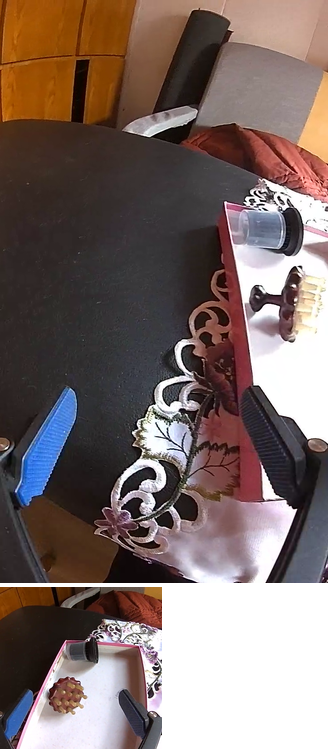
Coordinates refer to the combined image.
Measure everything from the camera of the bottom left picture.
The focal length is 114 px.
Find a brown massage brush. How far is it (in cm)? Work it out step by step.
Position in the image: (66, 698)
Edge pixels: (48, 693), (87, 697)
Span in the image = √((87 - 48)² + (697 - 693)²) = 39 px
Physical span ≈ 6.3 cm
Depth = focal length · physical span / span in the image = 114 · 6.3 / 39 = 18.4 cm
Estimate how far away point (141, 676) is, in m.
0.196
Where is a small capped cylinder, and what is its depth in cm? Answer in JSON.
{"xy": [83, 652], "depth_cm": 24.1}
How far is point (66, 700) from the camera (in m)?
0.169
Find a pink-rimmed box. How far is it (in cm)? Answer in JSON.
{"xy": [113, 676], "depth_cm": 23.0}
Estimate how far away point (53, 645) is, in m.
0.336
